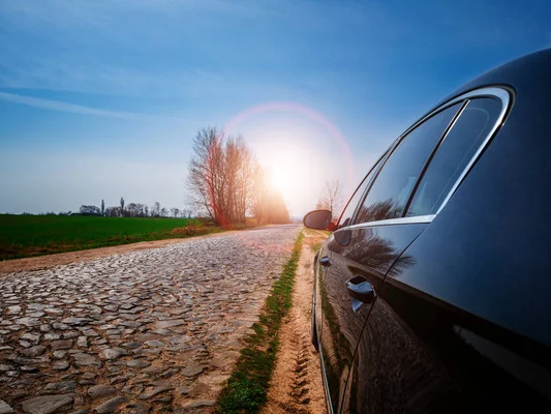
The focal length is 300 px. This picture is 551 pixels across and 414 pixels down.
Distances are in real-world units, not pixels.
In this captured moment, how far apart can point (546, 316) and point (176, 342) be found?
389 centimetres

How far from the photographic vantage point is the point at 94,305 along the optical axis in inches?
189

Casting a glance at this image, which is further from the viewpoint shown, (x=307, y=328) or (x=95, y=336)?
(x=307, y=328)

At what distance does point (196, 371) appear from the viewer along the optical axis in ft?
10.00

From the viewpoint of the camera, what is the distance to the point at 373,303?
1169 millimetres

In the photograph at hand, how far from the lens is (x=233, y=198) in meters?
41.0

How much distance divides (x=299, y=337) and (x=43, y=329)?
3336 millimetres

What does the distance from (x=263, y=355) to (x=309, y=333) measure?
1064 mm

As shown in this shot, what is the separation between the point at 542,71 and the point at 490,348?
0.85m

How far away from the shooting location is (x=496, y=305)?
0.63 metres

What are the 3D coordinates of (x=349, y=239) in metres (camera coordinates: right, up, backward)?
(0.51, -0.23, -2.11)

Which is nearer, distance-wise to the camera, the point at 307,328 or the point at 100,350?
the point at 100,350

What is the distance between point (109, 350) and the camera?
3.35 m

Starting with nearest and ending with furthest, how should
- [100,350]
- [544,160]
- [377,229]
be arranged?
[544,160], [377,229], [100,350]

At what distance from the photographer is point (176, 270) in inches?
320

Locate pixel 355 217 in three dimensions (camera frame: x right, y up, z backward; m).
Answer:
(0.68, -0.09, -2.62)

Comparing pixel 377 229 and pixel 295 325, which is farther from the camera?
pixel 295 325

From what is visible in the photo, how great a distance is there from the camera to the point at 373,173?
2784 mm

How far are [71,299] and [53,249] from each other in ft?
32.8

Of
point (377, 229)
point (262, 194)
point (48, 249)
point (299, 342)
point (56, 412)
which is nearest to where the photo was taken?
point (377, 229)

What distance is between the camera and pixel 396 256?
115 cm

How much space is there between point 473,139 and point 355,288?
0.78m

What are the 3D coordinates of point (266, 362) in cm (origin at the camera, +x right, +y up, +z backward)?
(-11, -174, -336)
